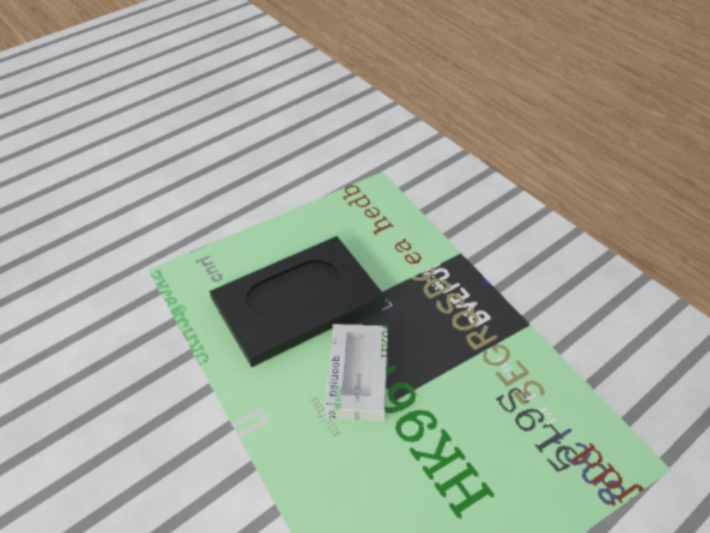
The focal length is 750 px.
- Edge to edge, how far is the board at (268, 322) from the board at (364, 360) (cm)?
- 0.5 cm
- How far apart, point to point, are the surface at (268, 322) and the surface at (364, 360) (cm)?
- 7.4 cm
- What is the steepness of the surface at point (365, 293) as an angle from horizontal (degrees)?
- 1°
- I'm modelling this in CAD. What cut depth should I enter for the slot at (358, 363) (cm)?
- 0.5 cm
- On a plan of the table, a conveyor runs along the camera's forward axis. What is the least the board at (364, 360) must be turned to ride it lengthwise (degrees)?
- 5°
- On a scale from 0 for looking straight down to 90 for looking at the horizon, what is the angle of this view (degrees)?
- 42°
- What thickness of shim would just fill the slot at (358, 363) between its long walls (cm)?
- 1.9 cm
